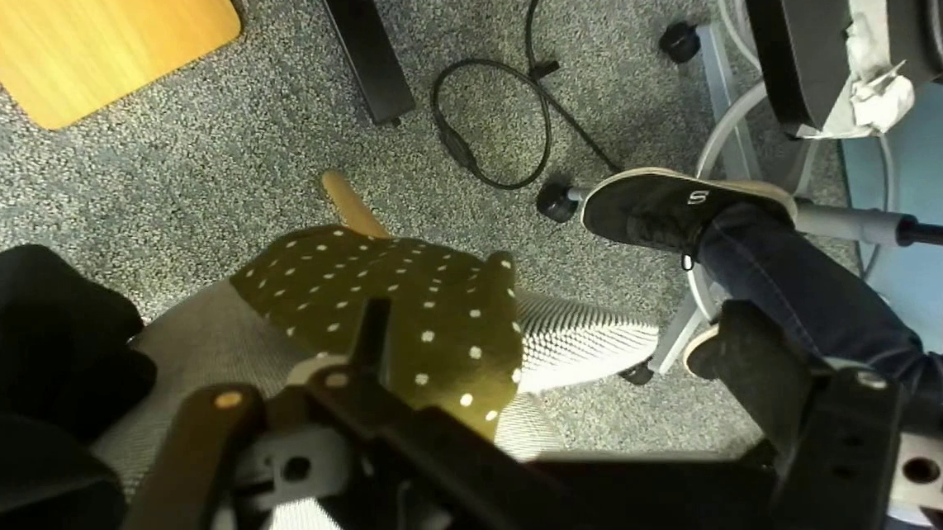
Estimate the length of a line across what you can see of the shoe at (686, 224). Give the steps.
Physical size ≈ 11.9 cm
Edge pixels: (683, 255), (693, 177)
Apparent size = sqrt((693 - 683)^2 + (255 - 177)^2) = 79 px
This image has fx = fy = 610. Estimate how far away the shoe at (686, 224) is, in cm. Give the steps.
Depth = focal length * physical size / apparent size = 610 * 11.9 / 79 = 91.9 cm
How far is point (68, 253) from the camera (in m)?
0.866
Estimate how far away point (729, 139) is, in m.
1.108
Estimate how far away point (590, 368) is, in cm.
23.7
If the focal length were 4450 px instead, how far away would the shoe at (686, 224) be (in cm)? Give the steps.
Depth = focal length * physical size / apparent size = 4450 * 11.9 / 79 = 670.3 cm
